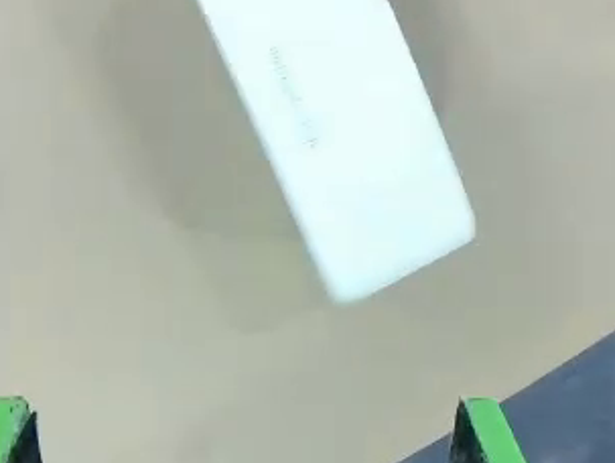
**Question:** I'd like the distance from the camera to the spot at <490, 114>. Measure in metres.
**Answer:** Looks like 0.274 metres.

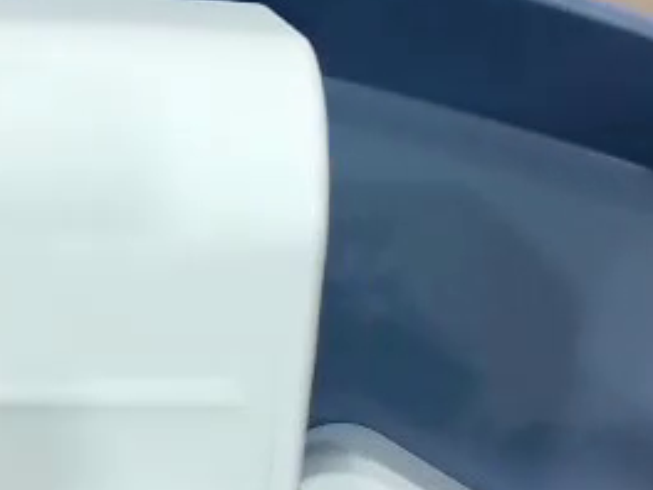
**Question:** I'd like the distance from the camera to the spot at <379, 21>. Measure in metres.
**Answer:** Looks like 0.177 metres.

